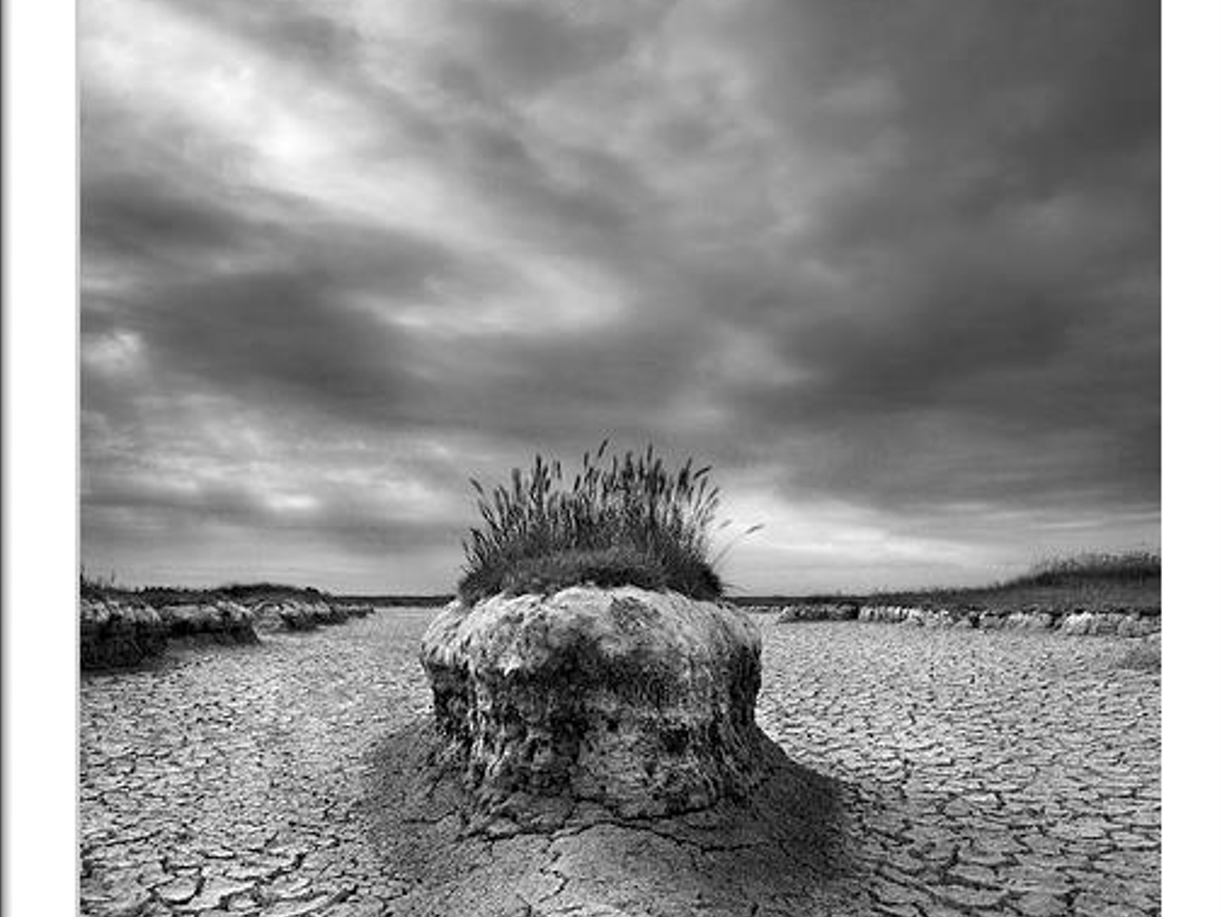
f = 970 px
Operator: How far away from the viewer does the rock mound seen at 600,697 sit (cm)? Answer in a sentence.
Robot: Measured from the camera, the rock mound seen at 600,697 is 288.5 cm away.
